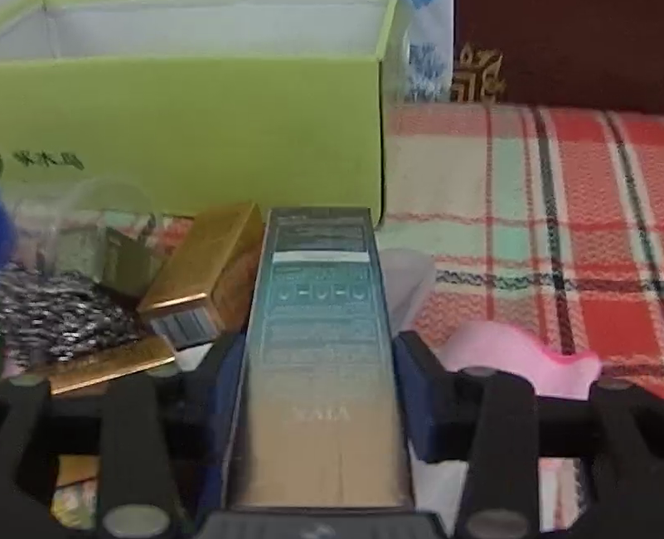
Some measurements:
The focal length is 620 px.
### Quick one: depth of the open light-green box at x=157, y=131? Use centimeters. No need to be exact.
28 cm

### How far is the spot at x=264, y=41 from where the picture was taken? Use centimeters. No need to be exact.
39 cm

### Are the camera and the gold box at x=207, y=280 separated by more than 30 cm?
no

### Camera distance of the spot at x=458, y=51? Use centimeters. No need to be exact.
40 cm

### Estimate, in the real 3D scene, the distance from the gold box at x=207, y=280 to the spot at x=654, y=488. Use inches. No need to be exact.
7 in

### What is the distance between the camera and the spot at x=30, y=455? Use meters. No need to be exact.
0.07 m

